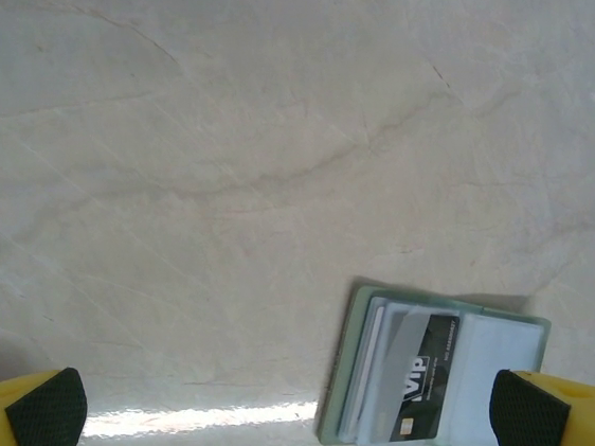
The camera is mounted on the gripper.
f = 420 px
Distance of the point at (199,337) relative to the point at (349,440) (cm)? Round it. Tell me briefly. 12 centimetres or so.
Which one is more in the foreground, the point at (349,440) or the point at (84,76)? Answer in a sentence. The point at (84,76) is nearer the lens.
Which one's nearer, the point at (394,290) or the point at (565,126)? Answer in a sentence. The nearer one is the point at (394,290).
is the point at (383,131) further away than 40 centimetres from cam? No.
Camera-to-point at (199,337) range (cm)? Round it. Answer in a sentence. The camera is 23 centimetres from the point at (199,337).
